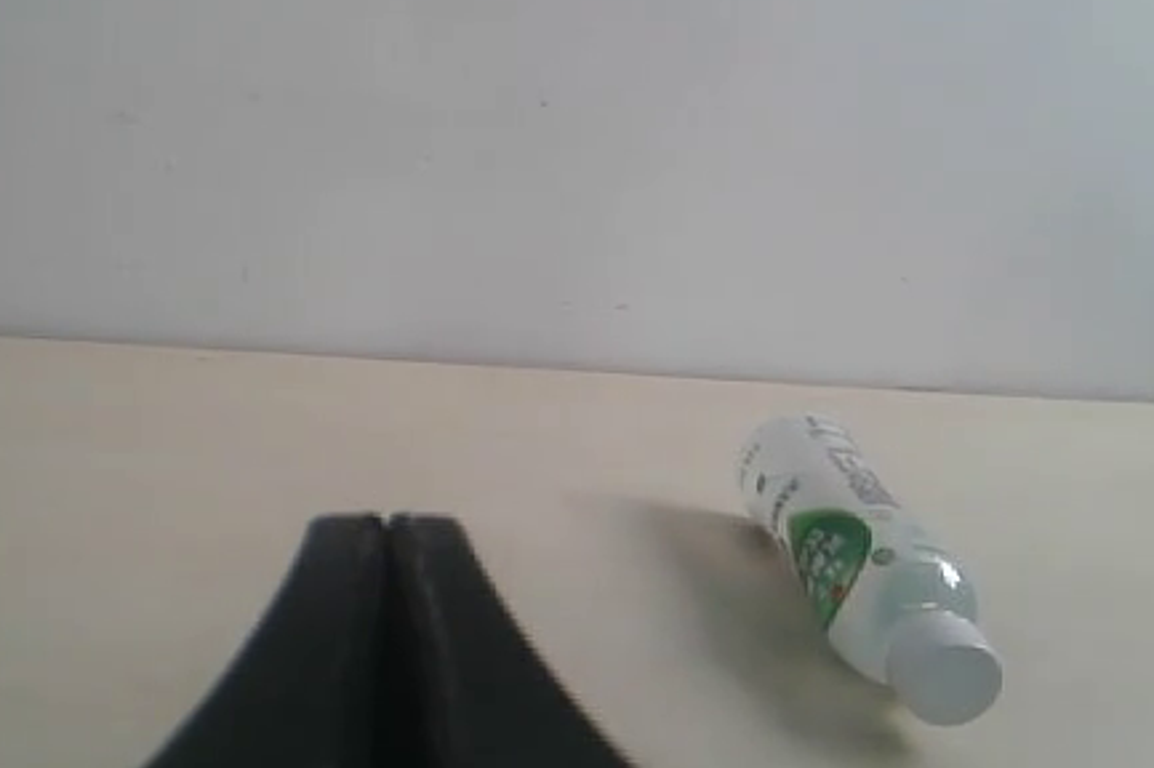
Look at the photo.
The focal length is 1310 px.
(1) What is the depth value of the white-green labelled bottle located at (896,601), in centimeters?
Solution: About 53.7 centimeters.
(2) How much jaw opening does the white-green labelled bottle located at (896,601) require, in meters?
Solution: About 0.057 meters.
